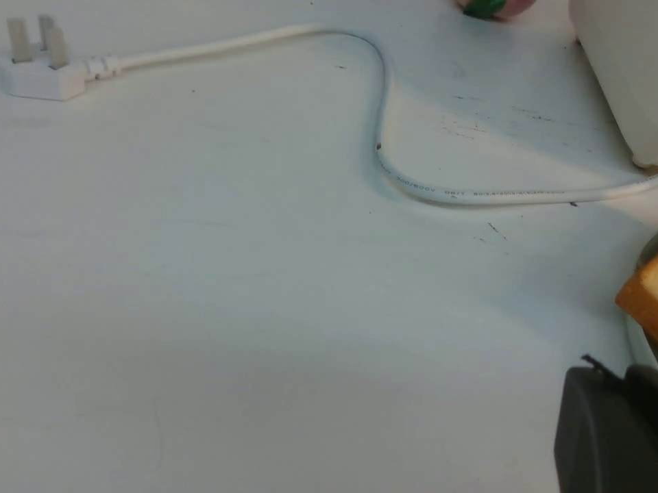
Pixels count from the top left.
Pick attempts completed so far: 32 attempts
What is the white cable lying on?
A pale, scuffed tabletop
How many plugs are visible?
One
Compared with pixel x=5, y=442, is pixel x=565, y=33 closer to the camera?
no
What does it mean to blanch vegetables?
Boil briefly, then chill in ice water
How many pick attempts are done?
32 pick attempts have been completed so far.
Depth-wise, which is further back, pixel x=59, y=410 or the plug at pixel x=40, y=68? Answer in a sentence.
Checking pixel x=59, y=410 against the plug at pixel x=40, y=68, the farther from the camera turns out to be the plug at pixel x=40, y=68.
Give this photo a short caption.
White power cord on a pale tabletop
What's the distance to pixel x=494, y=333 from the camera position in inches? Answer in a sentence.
Relative to the camera, pixel x=494, y=333 sits at a depth of 10 inches.
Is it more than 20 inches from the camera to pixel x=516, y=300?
no
